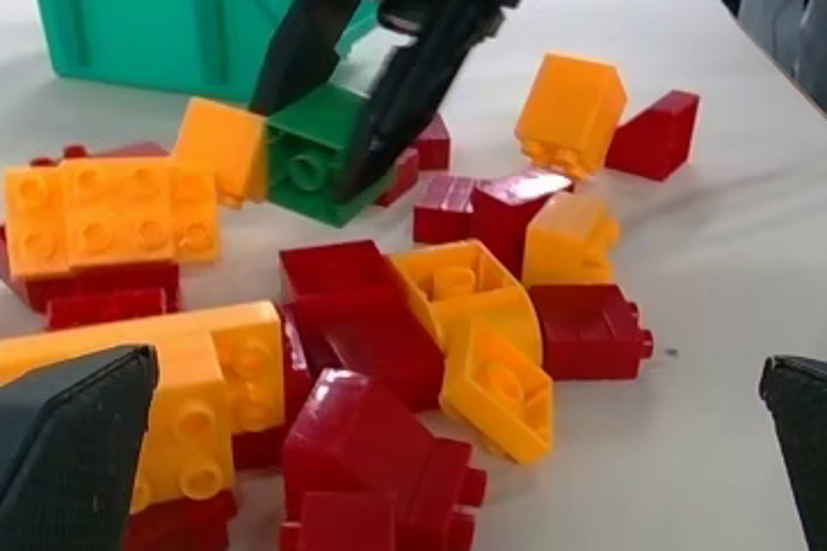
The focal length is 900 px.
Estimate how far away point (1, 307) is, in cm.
31.1
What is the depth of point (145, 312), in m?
0.262
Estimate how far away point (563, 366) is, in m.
0.283
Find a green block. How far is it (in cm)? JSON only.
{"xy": [309, 133], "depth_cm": 30.6}
